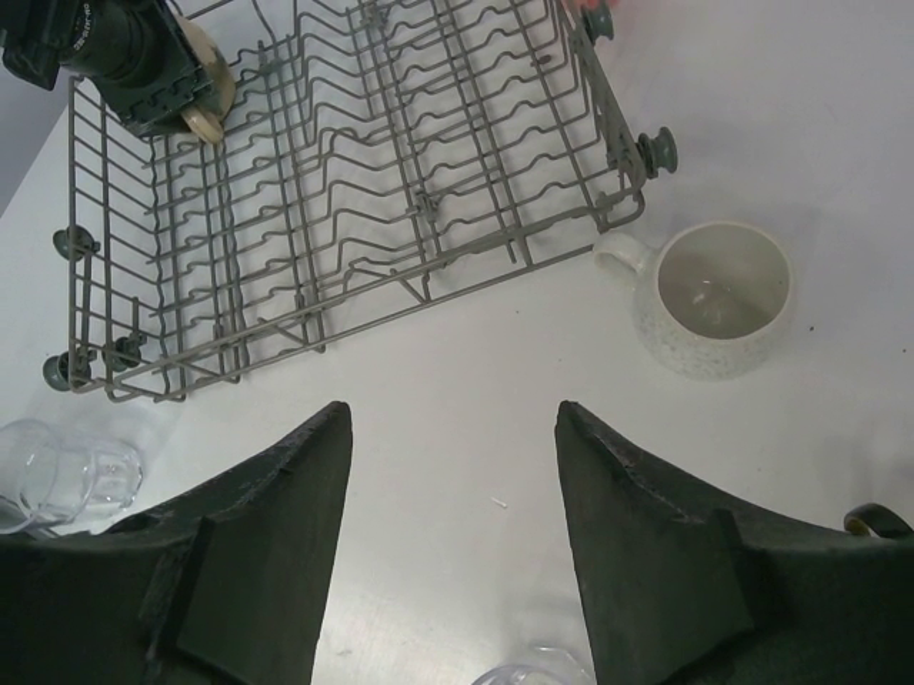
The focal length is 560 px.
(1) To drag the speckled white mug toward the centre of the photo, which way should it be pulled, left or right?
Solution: left
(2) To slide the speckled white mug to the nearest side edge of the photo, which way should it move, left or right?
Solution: right
